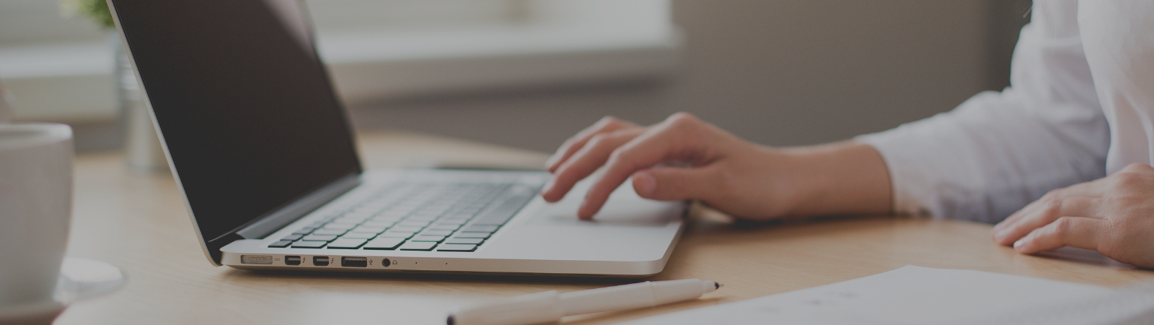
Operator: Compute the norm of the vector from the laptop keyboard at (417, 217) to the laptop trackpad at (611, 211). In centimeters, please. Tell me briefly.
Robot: Estimated: 10.9 centimetres.
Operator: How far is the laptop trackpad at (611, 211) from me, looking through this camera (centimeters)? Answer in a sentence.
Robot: I'd say 56.0 centimetres.
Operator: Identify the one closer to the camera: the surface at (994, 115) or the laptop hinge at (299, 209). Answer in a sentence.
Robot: The laptop hinge at (299, 209) is closer.
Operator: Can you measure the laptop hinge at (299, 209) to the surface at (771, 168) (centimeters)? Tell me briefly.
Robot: Estimated: 26.2 centimetres.
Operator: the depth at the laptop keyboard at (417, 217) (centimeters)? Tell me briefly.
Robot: Depth: 52.4 centimetres.
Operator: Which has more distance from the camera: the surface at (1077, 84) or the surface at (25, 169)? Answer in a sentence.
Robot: The farther one is the surface at (1077, 84).
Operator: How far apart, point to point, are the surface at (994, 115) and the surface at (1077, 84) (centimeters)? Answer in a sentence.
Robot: It's about 5.6 centimetres.
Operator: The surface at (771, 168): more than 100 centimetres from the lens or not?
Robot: No.
